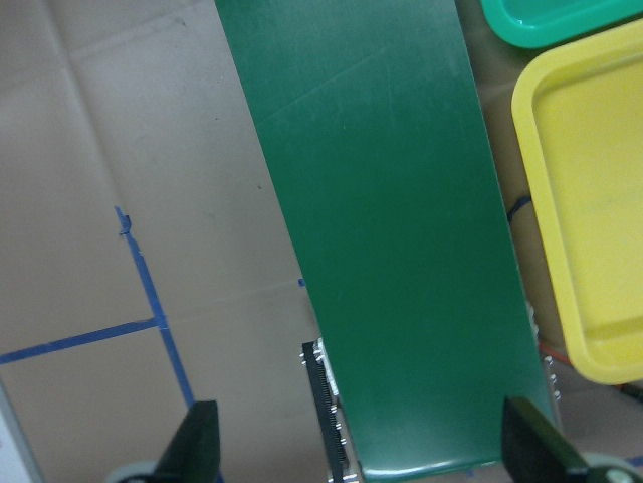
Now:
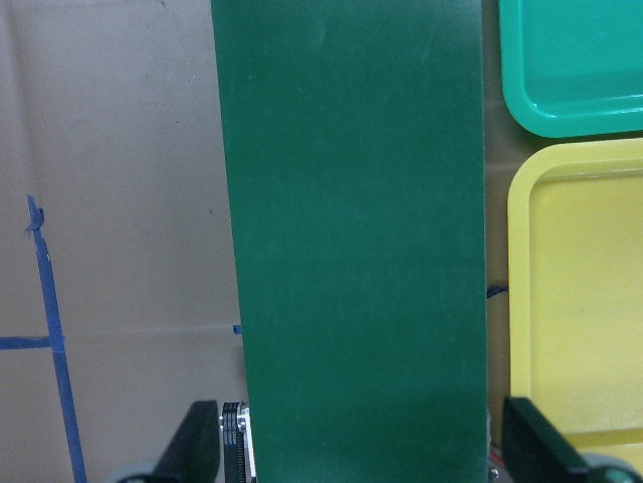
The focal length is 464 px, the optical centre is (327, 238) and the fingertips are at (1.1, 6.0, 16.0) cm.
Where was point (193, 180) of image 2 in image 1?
[239, 164]
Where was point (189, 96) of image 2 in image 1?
[221, 94]
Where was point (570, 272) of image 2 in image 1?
[590, 168]
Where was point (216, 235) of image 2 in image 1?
[267, 207]
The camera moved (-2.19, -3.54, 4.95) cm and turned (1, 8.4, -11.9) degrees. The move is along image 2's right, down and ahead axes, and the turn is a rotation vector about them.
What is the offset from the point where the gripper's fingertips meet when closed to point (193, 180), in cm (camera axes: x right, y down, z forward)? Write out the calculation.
In image 1: (239, 164)
Lens distortion: small
With the camera's turn undone = (239, 164) rotated by (-1, -8.4, 11.9) degrees = (184, 145)
Parallax in y = 145 - 180 = -35 px
Pixels from centre = 145 - 238 = -93 px
Depth = (focal length * move down - pixels from centre * move ahead) / parallax = (464 * (-3.54) - (-93) * 4.95) / (-35) = (-1642.56 - (-460.35)) / (-35) = -1182.21 / (-35) = 33.8 cm
Right of the camera = (x - centre x) * depth / focal length = (193 - 327) * 33.8 / 464 = -9.8 cm
Down from the camera = (y - centre y) * depth / focal length = (180 - 238) * 33.8 / 464 = -4.2 cm
From the fingertips = (right, down, depth) - fingertips = (-9.8, -4.2, 33.8) - (1.1, 6.0, 16.0) = (-10.9, -10.2, 17.8) cm
Is that point where the fingertips would close? no
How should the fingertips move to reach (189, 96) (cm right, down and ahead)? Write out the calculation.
In image 1: (221, 94)
Lens distortion: small
With the camera's turn undone = (221, 94) rotated by (-1, -8.4, 11.9) degrees = (181, 71)
Parallax in y = 71 - 96 = -25 px
Pixels from centre = 71 - 238 = -167 px
Depth = (focal length * move down - pixels from centre * move ahead) / parallax = (464 * (-3.54) - (-167) * 4.95) / (-25) = (-1642.56 - (-826.65)) / (-25) = -815.91 / (-25) = 32.6 cm
Right of the camera = (x - centre x) * depth / focal length = (189 - 327) * 32.6 / 464 = -9.7 cm
Down from the camera = (y - centre y) * depth / focal length = (96 - 238) * 32.6 / 464 = -10.0 cm
From the fingertips = (right, down, depth) - fingertips = (-9.7, -10.0, 32.6) - (1.1, 6.0, 16.0) = (-10.8, -16.0, 16.6) cm
Is that point where the fingertips would close? no
